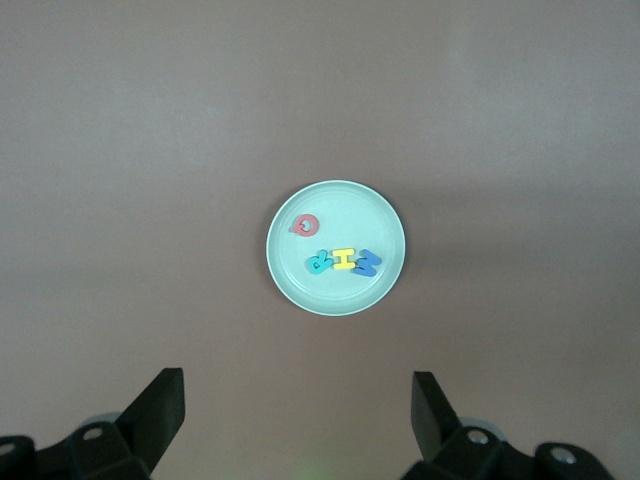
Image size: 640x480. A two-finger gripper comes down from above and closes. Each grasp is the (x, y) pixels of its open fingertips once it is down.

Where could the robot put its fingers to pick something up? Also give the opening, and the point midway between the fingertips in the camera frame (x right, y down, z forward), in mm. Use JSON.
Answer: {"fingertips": [[324, 237], [338, 280]], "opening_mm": 70, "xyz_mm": [13, 22, 583]}

